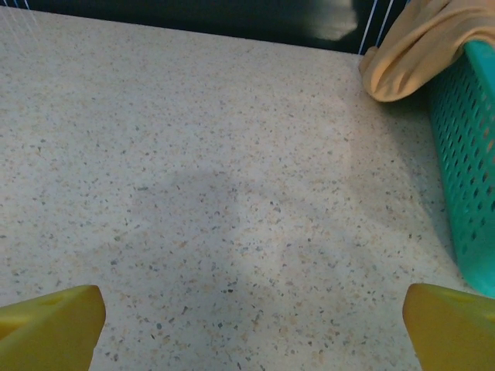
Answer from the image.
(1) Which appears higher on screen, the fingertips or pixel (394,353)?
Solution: The fingertips.
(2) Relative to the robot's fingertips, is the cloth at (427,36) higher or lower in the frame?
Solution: Higher.
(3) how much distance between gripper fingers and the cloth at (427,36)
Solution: Roughly 8.7 in.
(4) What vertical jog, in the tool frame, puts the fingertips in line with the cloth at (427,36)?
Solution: 2.9 in up.
